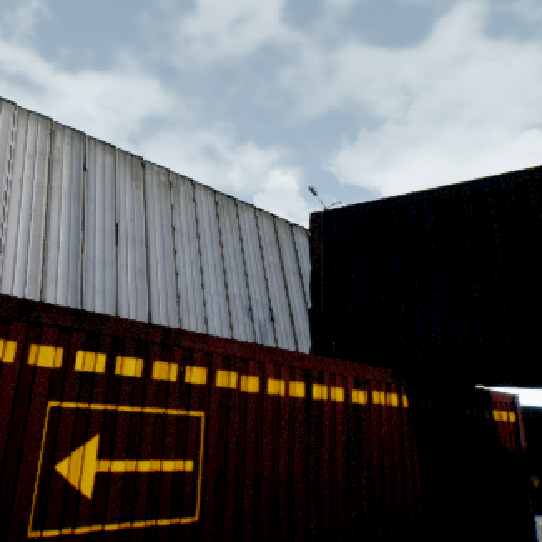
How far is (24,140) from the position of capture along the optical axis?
55.0 feet

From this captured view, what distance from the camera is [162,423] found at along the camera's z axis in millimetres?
5343

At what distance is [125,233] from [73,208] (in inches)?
90.5

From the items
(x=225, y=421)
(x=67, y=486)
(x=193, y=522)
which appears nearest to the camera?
(x=67, y=486)

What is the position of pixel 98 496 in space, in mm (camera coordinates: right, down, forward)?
(-1509, 1930, 4716)

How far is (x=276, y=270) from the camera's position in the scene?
26521 millimetres

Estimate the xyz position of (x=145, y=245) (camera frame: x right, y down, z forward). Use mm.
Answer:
(-4813, -981, 19904)

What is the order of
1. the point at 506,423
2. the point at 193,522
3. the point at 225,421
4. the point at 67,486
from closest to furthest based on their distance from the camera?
the point at 67,486, the point at 193,522, the point at 225,421, the point at 506,423

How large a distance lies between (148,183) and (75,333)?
17.4 metres

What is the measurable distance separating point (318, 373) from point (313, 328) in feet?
9.71

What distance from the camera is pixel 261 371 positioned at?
6.61 meters

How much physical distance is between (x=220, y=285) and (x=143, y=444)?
17.7m

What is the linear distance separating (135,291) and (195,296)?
3062mm

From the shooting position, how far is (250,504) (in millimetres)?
6182

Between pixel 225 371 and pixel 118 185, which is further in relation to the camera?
pixel 118 185

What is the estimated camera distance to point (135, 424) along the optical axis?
509 centimetres

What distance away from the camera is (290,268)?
27523 millimetres

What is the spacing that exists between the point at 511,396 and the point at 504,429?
861 millimetres

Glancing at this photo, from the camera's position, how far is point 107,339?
489 centimetres

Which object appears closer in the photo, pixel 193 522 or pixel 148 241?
pixel 193 522

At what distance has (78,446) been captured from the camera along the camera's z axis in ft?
15.1

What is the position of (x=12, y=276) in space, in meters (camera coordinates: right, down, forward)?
(-7.72, 0.23, 15.00)

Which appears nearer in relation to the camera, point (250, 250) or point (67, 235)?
point (67, 235)
